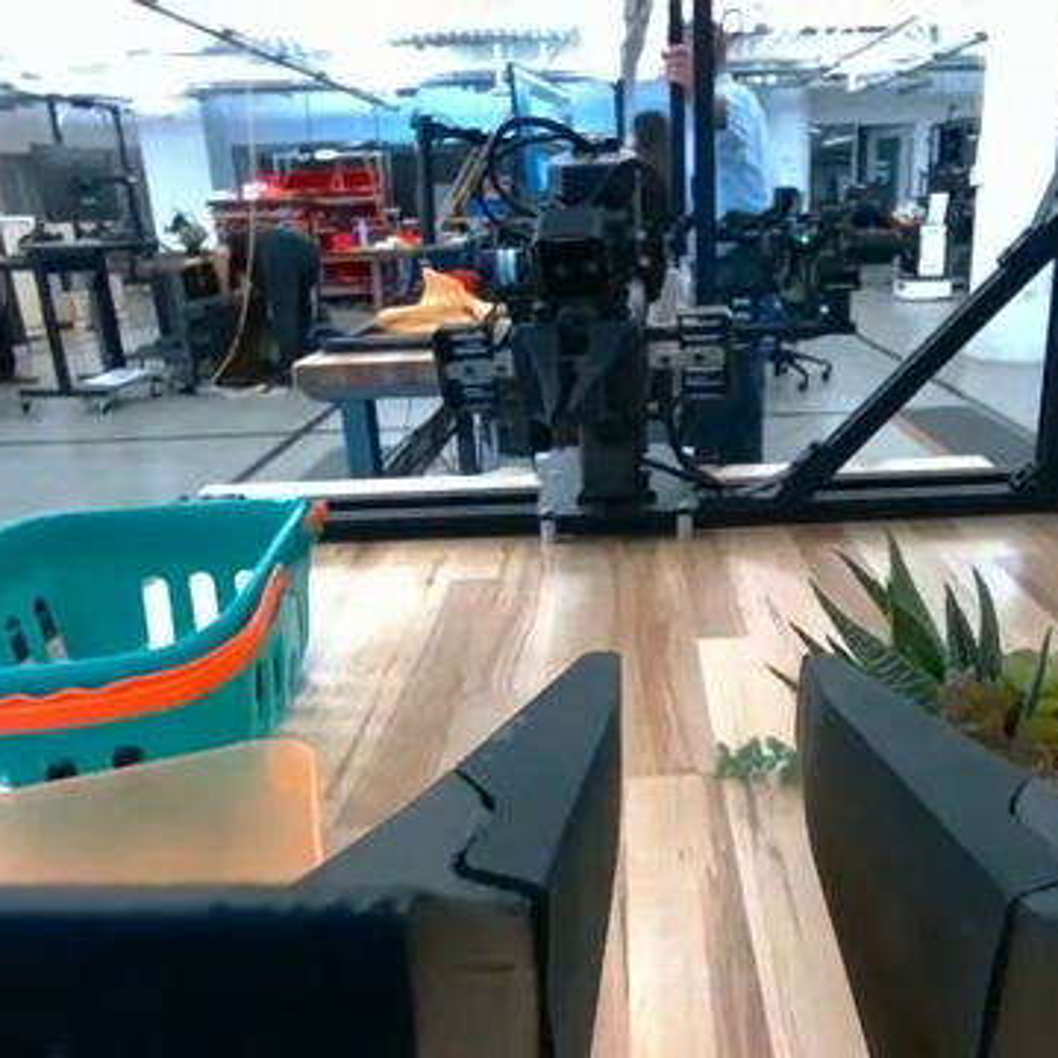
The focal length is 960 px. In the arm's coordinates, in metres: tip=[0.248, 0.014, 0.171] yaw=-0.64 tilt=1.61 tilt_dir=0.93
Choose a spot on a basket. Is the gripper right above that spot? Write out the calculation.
Basket: pixel (92, 680)
Spot straight below the gripper: below the picture
Gap right in the picture ≈ -0.223 m
Gap up in the picture ≈ 0.226 m
Picture right, in the arm's axes = (cos(yaw), sin(yaw)) = (cos(-0.64), sin(-0.64)) = (0.802, -0.597)
Picture up, in the arm's axes = (-sin(yaw), cos(yaw)) = (0.597, 0.802)
Move = gap right × picture right + gap up × picture up = -0.223 × (0.802, -0.597) + 0.226 × (0.597, 0.802) = (-0.044, 0.314) m
New position = tip + move = (0.248, 0.014) + (-0.044, 0.314) = (0.204, 0.328) m
Distance to move = √((-0.044)² + 0.314²) = 0.317 m
Lined up (within 0.02 m)? 0.317 ≥ 0.02, so no
